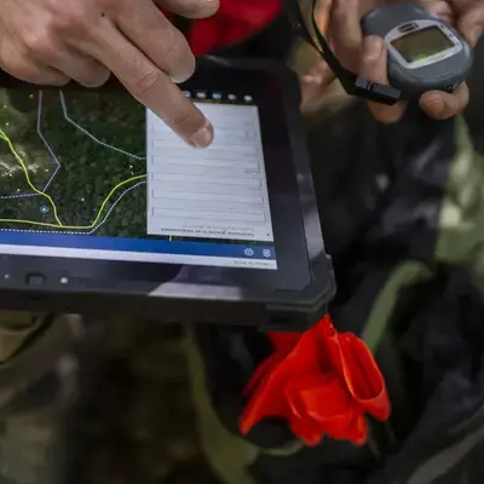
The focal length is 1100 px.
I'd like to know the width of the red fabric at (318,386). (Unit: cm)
Around 8.1 cm, I'd say.
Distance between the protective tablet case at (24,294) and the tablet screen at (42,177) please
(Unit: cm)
Somewhere around 8.1 cm.
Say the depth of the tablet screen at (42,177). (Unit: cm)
Estimated at 63.3 cm.
